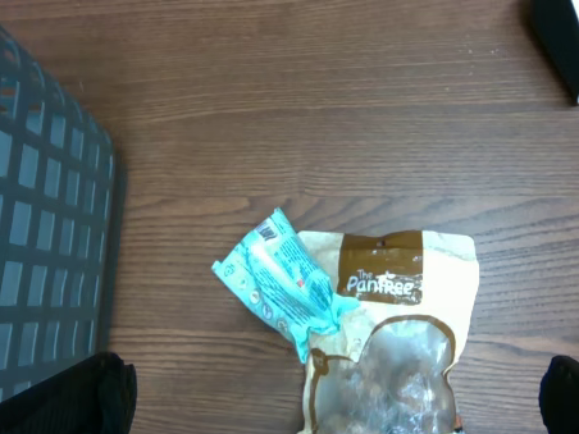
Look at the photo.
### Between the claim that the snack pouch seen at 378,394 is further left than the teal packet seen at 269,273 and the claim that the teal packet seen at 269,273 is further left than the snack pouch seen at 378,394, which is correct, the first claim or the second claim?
the second claim

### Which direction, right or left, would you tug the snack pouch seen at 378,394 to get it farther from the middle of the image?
right

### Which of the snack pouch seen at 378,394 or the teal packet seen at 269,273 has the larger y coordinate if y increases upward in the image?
the teal packet

